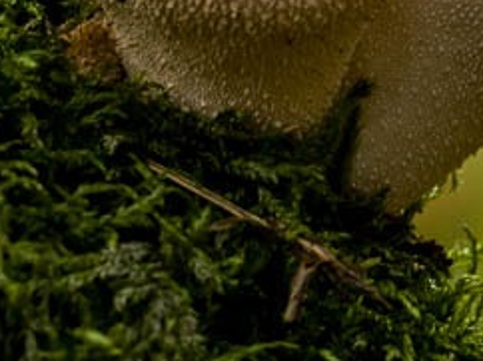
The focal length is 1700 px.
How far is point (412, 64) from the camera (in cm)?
19.7
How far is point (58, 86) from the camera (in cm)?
18.0
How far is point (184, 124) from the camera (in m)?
0.18
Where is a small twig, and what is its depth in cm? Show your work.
Position in the image: (302, 246)
Opposite edges: (148, 162), (390, 308)
Span in pixels = √((390 - 148)² + (308 - 162)²) = 283 px
Physical span ≈ 2.8 cm
Depth = focal length × physical span / span in pixels = 1700 × 2.8 / 283 = 16.8 cm
